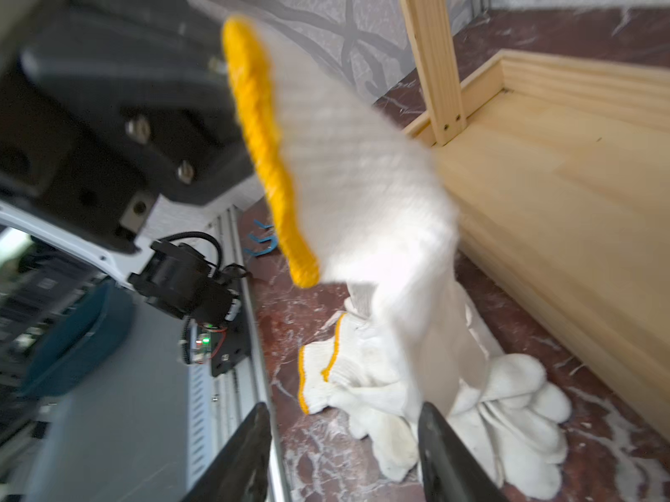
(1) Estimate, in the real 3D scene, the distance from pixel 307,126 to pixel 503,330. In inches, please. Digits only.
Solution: 10.8
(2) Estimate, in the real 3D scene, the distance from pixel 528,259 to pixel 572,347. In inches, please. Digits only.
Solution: 3.4
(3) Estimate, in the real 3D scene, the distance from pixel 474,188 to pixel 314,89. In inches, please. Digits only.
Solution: 13.7
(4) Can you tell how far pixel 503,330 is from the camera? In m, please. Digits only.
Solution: 0.263
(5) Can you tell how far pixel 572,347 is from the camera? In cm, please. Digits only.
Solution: 21.9
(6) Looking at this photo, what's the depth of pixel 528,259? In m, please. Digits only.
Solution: 0.280
